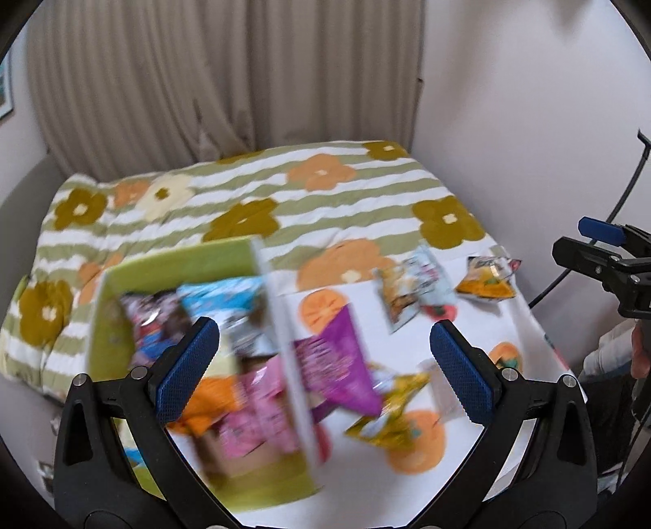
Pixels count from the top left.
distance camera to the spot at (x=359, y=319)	0.374 meters
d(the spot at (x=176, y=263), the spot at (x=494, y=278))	0.489 meters
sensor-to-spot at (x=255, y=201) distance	0.867 meters
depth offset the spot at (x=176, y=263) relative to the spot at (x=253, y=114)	-0.789 meters
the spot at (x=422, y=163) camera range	1.257 meters
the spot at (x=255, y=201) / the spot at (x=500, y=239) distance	0.977 meters
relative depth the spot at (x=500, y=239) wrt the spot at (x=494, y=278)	0.497 meters
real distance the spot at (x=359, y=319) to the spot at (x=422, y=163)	1.169 meters
